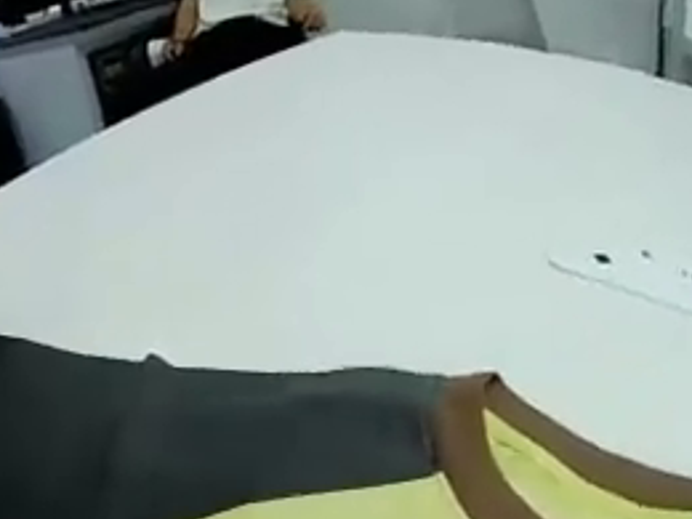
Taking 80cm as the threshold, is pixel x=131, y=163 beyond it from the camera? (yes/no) No
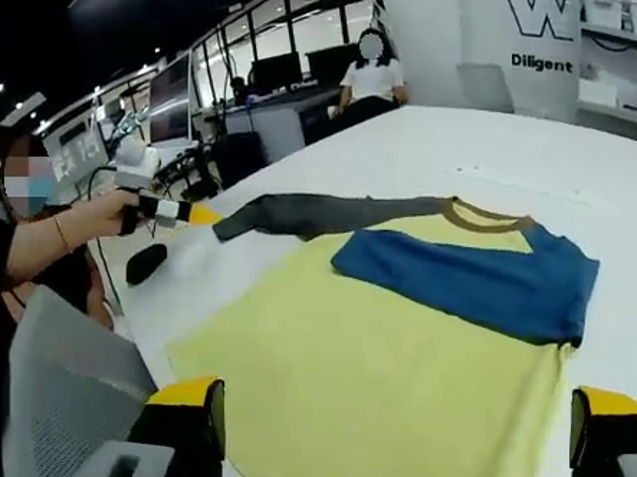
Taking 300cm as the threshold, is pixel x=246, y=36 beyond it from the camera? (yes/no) Yes
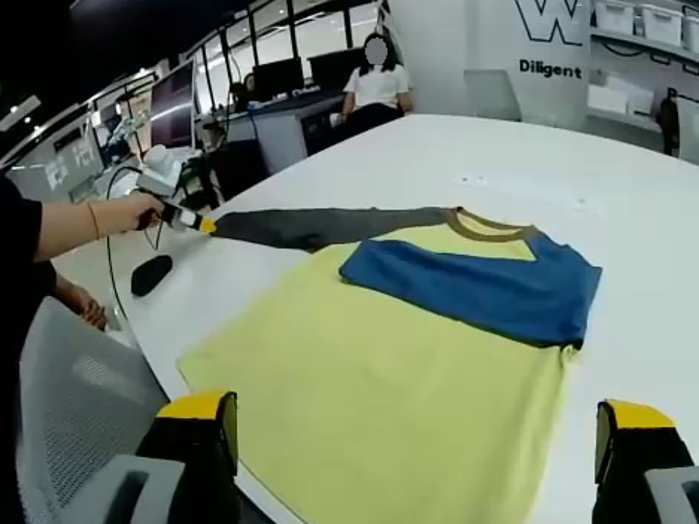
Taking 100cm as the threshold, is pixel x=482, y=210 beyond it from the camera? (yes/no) No
